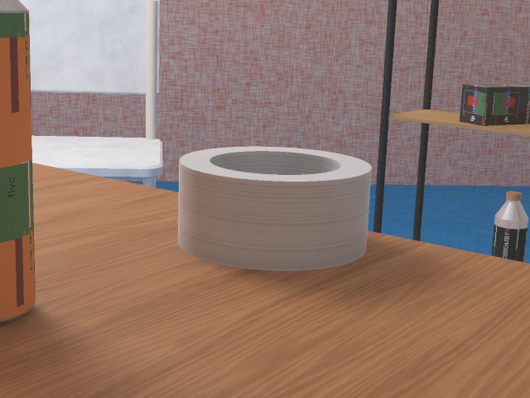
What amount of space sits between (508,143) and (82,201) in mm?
3825

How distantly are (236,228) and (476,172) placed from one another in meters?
3.883

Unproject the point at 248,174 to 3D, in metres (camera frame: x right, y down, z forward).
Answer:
(-0.009, -0.013, 0.455)

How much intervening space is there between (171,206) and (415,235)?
55.43 inches

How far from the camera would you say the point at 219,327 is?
369 millimetres

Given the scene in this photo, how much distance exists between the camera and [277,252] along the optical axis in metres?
0.449

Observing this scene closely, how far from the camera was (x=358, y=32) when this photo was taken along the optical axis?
13.015 ft

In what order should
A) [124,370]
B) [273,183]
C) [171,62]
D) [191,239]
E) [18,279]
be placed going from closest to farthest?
[124,370], [18,279], [273,183], [191,239], [171,62]

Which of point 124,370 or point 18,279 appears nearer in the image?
point 124,370

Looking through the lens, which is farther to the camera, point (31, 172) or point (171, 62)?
point (171, 62)

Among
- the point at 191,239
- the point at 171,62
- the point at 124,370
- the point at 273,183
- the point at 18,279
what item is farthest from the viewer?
the point at 171,62

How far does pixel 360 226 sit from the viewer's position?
1.559 ft

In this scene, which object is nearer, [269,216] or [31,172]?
[31,172]

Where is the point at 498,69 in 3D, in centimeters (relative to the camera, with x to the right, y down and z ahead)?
(111.4, -61.7, 408.5)

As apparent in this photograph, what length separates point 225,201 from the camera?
45.0cm

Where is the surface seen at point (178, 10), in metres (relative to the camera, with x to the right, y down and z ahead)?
(-0.388, -0.845, 3.849)

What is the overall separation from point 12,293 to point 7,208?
36 millimetres

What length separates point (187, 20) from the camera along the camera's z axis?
3.863 meters

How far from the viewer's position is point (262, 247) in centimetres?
44.9

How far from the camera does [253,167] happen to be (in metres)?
0.531

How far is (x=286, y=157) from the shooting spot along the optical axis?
20.92 inches

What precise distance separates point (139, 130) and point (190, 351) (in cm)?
366.5

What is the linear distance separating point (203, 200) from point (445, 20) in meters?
3.745
